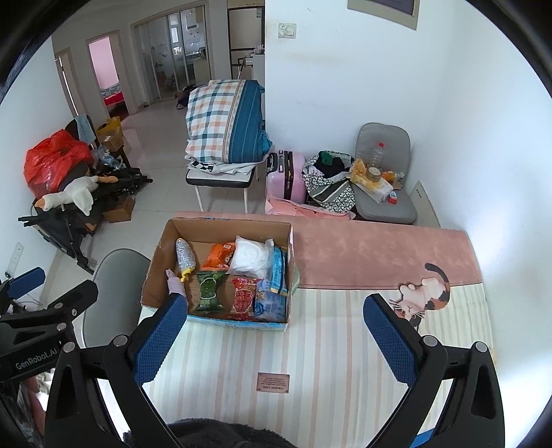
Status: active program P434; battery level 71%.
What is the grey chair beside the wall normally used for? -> It is normally used for sitting on.
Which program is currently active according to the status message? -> Program P434.
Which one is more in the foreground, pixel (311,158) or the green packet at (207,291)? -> the green packet at (207,291)
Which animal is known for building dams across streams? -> The beaver is known for building dams across streams.
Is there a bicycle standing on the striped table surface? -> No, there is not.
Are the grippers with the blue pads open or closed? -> They are open.
